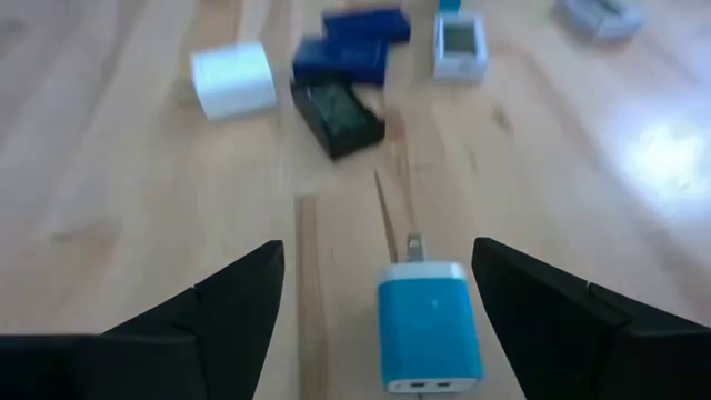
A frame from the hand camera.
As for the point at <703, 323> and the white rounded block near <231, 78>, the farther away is the white rounded block near <231, 78>.
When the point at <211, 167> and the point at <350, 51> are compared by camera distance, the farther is the point at <350, 51>.
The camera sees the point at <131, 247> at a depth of 177 mm.
